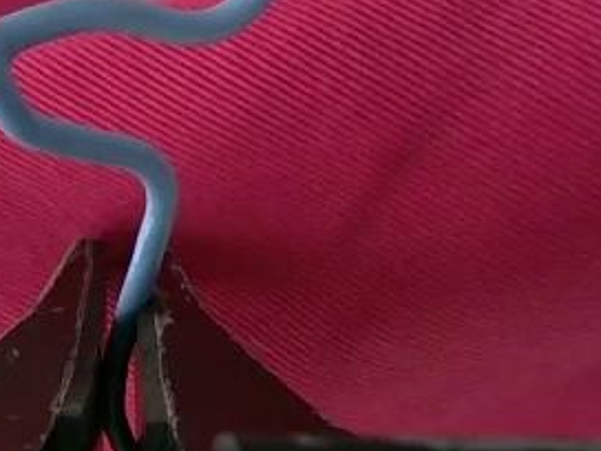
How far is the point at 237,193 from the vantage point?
0.474ft

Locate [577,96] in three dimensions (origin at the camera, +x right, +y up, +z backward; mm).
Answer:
(45, 22, -152)

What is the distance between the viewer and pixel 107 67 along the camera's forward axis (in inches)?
5.20

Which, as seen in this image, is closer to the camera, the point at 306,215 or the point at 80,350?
the point at 80,350

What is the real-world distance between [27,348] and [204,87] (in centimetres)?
5.8

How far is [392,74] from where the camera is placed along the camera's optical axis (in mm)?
145

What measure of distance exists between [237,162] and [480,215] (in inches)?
1.76

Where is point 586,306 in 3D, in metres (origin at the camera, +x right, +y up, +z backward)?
(0.052, -0.014, -0.175)

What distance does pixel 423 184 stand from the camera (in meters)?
0.154

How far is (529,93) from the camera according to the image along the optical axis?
0.151m

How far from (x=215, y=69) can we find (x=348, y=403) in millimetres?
70

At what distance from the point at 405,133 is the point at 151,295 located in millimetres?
56

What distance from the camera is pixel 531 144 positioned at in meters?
0.154

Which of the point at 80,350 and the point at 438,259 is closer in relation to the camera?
the point at 80,350

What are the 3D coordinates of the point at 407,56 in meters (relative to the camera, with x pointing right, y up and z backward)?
(0.017, 0.028, -0.145)

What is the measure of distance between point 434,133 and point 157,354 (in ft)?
0.241

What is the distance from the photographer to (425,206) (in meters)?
0.156

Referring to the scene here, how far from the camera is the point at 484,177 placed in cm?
15.5

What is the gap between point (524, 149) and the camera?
0.506ft

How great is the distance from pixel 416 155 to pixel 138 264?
5.4 centimetres
